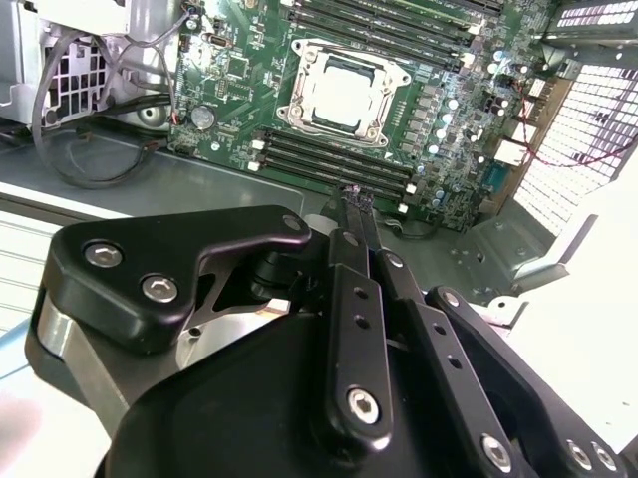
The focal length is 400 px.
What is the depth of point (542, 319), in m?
0.258
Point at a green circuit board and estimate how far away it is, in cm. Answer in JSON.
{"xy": [315, 95], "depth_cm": 33.5}
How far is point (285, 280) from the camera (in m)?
0.118
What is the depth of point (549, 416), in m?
0.081
